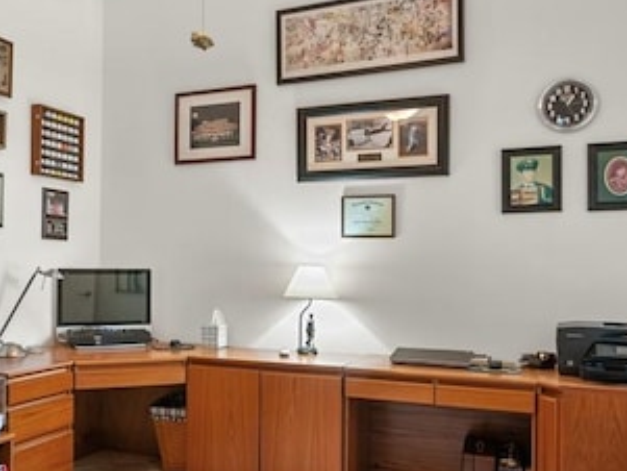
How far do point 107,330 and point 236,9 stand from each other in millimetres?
2122

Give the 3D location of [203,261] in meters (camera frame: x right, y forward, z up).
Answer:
(-0.71, 4.13, -0.17)

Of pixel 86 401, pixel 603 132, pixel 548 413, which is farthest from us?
pixel 86 401

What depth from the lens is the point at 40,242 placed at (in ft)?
12.6

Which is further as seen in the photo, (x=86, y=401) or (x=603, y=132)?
(x=86, y=401)

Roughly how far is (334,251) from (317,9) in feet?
4.62

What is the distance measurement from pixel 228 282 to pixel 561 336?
6.22 ft

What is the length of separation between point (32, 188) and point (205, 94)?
3.98 feet

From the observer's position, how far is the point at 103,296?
3871 mm

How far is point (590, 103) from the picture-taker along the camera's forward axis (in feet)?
11.5

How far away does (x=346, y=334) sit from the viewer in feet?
12.5

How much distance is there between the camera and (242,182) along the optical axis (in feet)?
13.4

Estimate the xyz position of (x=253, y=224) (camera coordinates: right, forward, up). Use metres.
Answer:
(-0.38, 4.04, 0.07)

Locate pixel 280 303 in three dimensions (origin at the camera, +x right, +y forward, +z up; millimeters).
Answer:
(-212, 3969, -409)

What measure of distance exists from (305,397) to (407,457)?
2.51 ft

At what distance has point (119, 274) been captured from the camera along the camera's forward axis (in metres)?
3.93

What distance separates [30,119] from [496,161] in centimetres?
263

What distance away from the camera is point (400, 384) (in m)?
3.15

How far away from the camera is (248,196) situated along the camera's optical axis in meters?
4.06

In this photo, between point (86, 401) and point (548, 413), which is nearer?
point (548, 413)

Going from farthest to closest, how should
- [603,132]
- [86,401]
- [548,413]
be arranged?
1. [86,401]
2. [603,132]
3. [548,413]

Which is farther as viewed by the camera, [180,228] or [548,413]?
[180,228]

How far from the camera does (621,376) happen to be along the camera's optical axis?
2.90m
